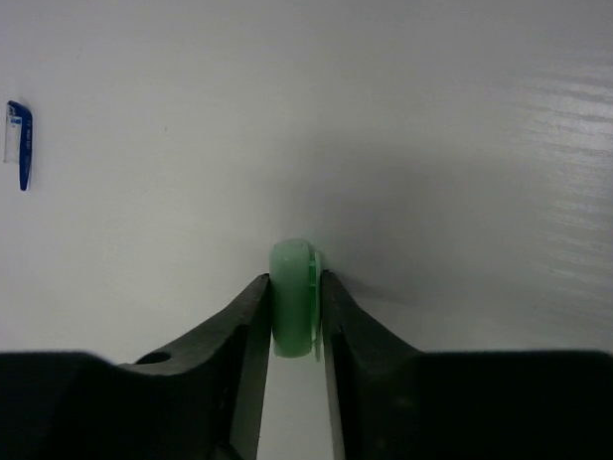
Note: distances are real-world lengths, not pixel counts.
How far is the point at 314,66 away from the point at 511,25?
6.4 centimetres

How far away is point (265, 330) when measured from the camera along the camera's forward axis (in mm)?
123

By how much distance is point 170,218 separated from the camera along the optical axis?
184 mm

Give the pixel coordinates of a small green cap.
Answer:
(293, 299)

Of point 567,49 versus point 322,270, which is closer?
point 567,49

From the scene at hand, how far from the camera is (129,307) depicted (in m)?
0.21

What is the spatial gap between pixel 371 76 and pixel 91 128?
14.9 cm

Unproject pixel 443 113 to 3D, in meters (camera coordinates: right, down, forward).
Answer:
(0.044, -0.037, 0.124)

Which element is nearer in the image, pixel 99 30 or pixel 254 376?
pixel 254 376

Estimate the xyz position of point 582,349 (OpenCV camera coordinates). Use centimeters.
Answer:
(8.2, 3.5, 11.4)

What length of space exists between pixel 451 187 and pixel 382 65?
4.7 centimetres

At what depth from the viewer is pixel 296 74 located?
146 mm

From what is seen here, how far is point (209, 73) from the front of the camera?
164 millimetres

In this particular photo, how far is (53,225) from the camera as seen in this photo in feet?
0.75

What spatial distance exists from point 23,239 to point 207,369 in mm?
242

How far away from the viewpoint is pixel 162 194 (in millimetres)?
185

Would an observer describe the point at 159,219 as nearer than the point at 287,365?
No

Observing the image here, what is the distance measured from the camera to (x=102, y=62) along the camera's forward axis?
192 millimetres
